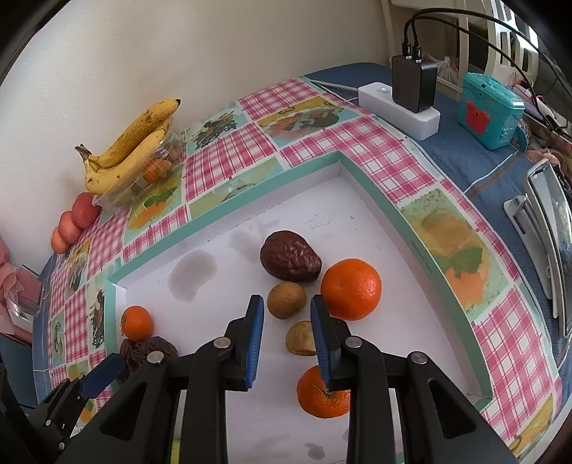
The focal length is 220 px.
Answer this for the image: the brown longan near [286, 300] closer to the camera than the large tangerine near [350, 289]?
No

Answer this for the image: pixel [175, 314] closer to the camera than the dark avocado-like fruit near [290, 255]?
No

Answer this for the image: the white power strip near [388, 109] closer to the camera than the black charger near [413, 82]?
No

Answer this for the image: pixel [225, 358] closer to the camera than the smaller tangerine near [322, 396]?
Yes

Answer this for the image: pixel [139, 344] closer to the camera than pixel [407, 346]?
No

